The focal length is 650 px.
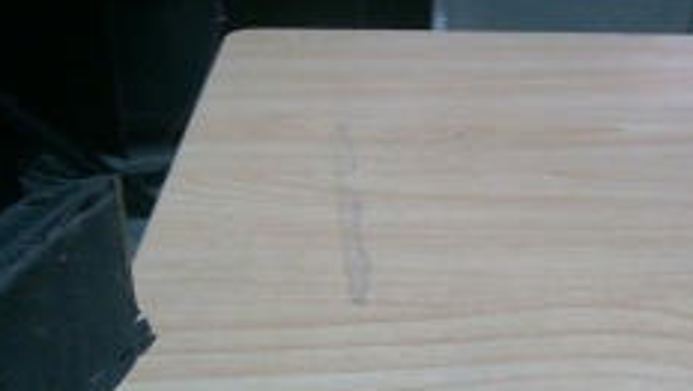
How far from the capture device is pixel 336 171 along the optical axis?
30.8cm

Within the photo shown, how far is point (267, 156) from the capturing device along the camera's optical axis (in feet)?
1.059

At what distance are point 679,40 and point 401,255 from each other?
0.398 meters

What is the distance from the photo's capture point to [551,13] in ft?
5.743

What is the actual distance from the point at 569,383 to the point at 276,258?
113 mm

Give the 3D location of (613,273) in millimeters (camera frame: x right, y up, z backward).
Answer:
(100, -29, -237)

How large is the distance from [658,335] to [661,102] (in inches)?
9.11

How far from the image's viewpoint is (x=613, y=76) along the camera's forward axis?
432 millimetres

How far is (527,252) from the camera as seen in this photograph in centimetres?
25.1

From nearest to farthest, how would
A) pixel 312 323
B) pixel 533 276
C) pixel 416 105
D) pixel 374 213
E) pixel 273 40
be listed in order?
pixel 312 323 < pixel 533 276 < pixel 374 213 < pixel 416 105 < pixel 273 40

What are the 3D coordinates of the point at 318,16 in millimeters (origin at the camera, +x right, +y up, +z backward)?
(-76, 496, -1793)

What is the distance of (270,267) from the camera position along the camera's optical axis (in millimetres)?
243

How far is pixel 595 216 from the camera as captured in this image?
0.272 metres

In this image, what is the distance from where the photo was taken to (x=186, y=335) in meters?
0.211

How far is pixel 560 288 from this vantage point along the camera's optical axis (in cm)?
23.1

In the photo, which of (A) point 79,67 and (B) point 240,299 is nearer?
(B) point 240,299

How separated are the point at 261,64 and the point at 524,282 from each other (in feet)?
0.889

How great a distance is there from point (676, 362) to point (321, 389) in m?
0.111

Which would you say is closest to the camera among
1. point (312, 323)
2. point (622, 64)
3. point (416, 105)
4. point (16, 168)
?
point (312, 323)

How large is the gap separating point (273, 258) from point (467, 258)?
7.4 centimetres

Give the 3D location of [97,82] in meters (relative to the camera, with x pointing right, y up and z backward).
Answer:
(-0.514, 0.236, -1.372)

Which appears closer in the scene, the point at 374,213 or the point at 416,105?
the point at 374,213

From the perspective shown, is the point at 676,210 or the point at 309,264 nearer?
the point at 309,264
